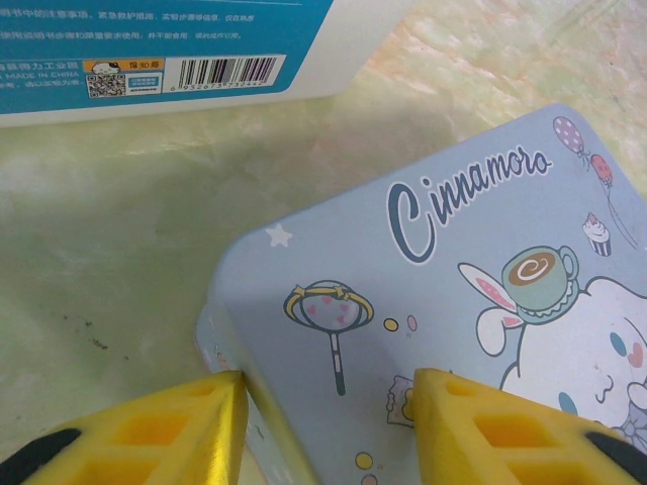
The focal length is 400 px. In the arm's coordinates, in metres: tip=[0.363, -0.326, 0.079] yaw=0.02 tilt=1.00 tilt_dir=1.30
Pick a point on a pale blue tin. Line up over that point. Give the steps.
Pale blue tin: pixel (455, 254)
Going straight down, the gripper lands at: (328, 366)
Offset right in the picture ≈ 0.037 m
Offset up in the picture ≈ 0.032 m
Picture right, in the arm's axes = (cos(yaw), sin(yaw)) = (cos(0.02), sin(0.02)) = (1.000, 0.020)
Picture up, in the arm's axes = (-sin(yaw), cos(yaw)) = (-0.020, 1.000)
Move = offset right · picture right + offset up · picture up = 0.037 · (1.000, 0.020) + 0.032 · (-0.020, 1.000) = (0.036, 0.033) m
New position = tip + move = (0.363, -0.326) + (0.036, 0.033) = (0.399, -0.293) m
Distance to move = √(0.036² + 0.033²) = 0.049 m
Already lined up (within 0.02 m)? 0.049 ≥ 0.02, so no
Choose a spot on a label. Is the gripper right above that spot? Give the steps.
Label: pixel (153, 61)
Going straight down, the gripper lands at: (328, 366)
Offset right in the picture ≈ -0.057 m
Offset up in the picture ≈ 0.100 m
Picture right, in the arm's axes = (cos(yaw), sin(yaw)) = (cos(0.02), sin(0.02)) = (1.000, 0.020)
Picture up, in the arm's axes = (-sin(yaw), cos(yaw)) = (-0.020, 1.000)
Move = offset right · picture right + offset up · picture up = -0.057 · (1.000, 0.020) + 0.100 · (-0.020, 1.000) = (-0.059, 0.099) m
New position = tip + move = (0.363, -0.326) + (-0.059, 0.099) = (0.304, -0.227) m
Distance to move = √((-0.059)² + 0.099²) = 0.115 m
Lined up (within 0.02 m)? 0.115 ≥ 0.02, so no
